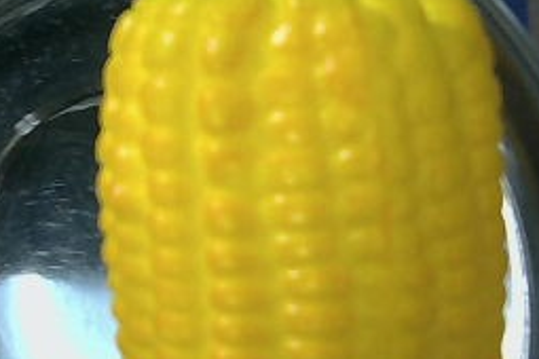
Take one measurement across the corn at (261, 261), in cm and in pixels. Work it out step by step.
Actual size ≈ 5.1 cm
Endpoints: (106, 261), (506, 261)
Size in pixels = 506 - 106 = 400 px
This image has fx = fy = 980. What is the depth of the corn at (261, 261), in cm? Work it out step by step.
Distance from the camera = focal length * actual size / size in pixels = 980 * 5.1 / 400 = 12.5 cm
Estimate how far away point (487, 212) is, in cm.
12.3
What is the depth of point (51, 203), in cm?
33.3
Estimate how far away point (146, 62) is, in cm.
12.1
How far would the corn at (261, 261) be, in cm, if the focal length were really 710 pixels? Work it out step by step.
Distance from the camera = focal length * actual size / size in pixels = 710 * 5.1 / 400 = 9.1 cm
